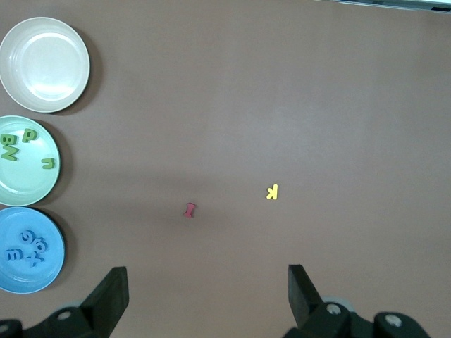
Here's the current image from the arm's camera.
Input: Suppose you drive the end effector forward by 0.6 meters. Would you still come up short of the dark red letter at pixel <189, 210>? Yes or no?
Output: No
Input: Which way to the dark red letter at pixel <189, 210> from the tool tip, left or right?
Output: left
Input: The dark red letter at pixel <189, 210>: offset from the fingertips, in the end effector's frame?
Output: 0.069 meters left, 0.080 meters down, 0.437 meters forward
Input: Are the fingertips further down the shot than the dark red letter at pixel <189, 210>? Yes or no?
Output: Yes
